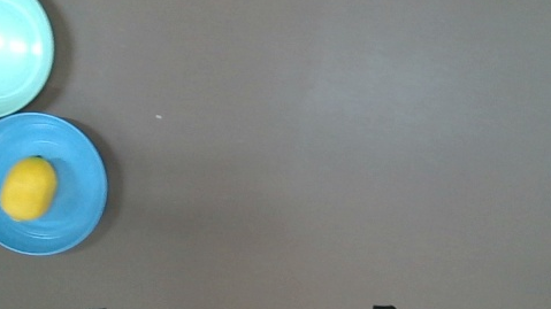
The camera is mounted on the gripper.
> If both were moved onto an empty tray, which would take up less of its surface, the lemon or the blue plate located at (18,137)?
the lemon
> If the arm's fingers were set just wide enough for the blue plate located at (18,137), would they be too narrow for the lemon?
no
